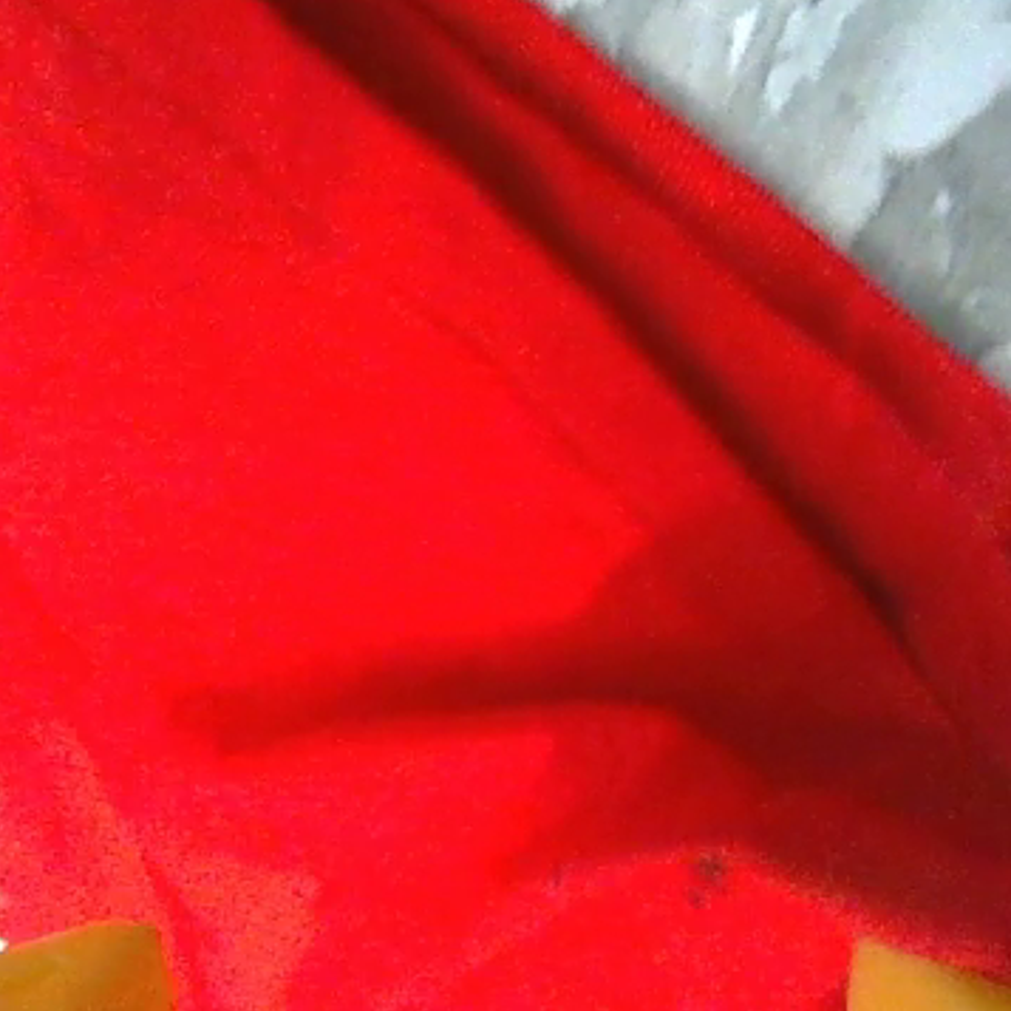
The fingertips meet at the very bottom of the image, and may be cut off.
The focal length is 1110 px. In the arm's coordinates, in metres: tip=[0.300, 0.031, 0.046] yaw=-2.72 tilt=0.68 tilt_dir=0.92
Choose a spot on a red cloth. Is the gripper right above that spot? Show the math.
Red cloth: pixel (460, 581)
Where the gripper would land: (665, 754)
Gap right in the picture ≈ -0.025 m
Gap up in the picture ≈ 0.011 m
Picture right, in the arm's axes = (cos(yaw), sin(yaw)) = (cos(-2.72), sin(-2.72)) = (-0.912, -0.409)
Picture up, in the arm's axes = (-sin(yaw), cos(yaw)) = (0.409, -0.912)
Move = gap right · picture right + gap up · picture up = -0.025 · (-0.912, -0.409) + 0.011 · (0.409, -0.912) = (0.027, 0.000) m
Goal = tip + move = (0.300, 0.031) + (0.027, 0.000) = (0.327, 0.031) m
Length of the move = √(0.027² + 0.000²) = 0.027 m
Lined up (within 0.02 m)? 0.027 ≥ 0.02, so no
